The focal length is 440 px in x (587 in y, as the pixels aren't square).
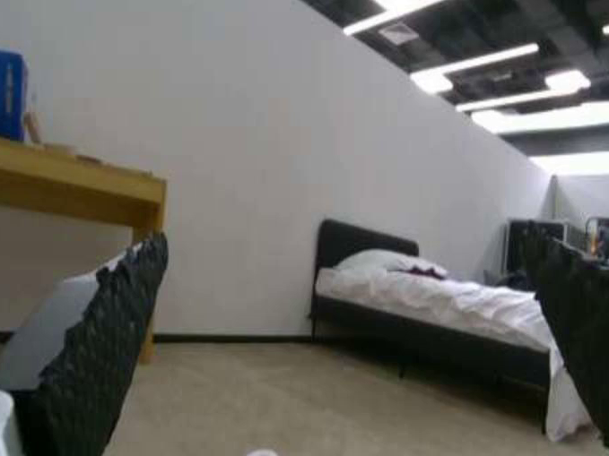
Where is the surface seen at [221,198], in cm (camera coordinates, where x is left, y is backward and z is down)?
(58.9, -313.5, -15.9)

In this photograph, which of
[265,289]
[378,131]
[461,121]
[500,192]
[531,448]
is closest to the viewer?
[531,448]

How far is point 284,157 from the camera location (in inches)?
137.84

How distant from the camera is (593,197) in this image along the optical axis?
20.151 ft

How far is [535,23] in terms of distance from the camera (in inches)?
253.70

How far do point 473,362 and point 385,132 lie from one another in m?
2.138

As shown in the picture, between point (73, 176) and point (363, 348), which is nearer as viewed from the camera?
point (73, 176)

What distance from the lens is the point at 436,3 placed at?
254.68 inches

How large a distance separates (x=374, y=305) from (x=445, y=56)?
5.810 metres

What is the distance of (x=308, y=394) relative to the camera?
7.572ft

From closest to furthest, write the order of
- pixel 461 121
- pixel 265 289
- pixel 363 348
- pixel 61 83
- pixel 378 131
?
pixel 61 83
pixel 265 289
pixel 363 348
pixel 378 131
pixel 461 121

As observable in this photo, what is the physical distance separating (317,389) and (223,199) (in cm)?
127.7

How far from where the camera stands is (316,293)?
3.696m

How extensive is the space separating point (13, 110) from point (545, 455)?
270.6 centimetres

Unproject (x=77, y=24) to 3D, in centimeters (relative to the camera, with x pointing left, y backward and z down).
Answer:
(128.0, -250.7, -86.4)

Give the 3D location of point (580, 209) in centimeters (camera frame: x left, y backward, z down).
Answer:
(-404.2, -624.7, -20.6)

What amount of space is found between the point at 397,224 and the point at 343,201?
0.787 meters

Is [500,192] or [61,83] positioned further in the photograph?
[500,192]

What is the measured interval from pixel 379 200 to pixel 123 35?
2.496 meters

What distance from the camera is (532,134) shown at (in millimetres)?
8357

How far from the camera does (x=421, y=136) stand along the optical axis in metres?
4.670

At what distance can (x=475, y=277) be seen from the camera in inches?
214.52

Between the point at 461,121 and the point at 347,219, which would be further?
the point at 461,121
